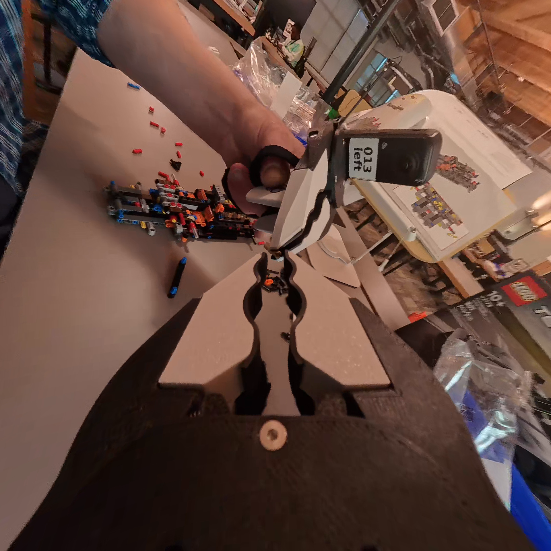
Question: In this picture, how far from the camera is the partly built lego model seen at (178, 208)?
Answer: Maybe 12.0 in.

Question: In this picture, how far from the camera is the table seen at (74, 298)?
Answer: Maybe 8.3 in.

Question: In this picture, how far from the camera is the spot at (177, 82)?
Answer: Maybe 9.4 in.

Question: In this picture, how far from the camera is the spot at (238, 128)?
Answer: Maybe 9.5 in.

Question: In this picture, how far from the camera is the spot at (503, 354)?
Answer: Maybe 15.1 in.

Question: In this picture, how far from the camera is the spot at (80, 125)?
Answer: Maybe 13.0 in.

